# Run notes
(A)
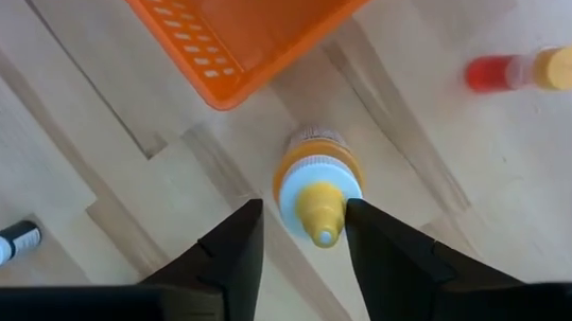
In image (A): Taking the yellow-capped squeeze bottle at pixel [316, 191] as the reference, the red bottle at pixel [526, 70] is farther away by 1 inch.
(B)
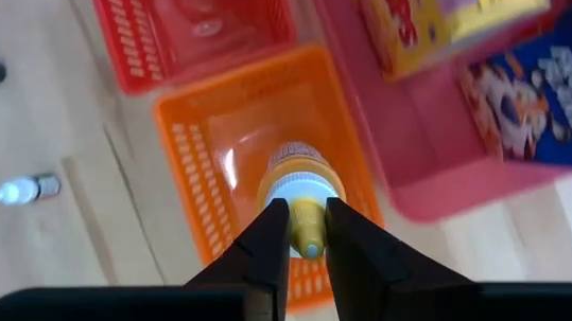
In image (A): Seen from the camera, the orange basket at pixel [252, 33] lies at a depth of 8 inches.
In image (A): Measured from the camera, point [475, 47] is 7 inches away.
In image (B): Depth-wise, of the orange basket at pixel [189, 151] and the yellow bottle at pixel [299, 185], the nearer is the yellow bottle.
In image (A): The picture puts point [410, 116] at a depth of 8 inches.
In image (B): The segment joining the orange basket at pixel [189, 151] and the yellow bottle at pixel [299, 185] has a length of 6 inches.
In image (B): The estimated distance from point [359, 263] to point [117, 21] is 9 inches.
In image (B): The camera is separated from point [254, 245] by 3 inches.
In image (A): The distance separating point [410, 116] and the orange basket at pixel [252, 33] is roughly 4 inches.
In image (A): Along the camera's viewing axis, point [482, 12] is 7 inches out.
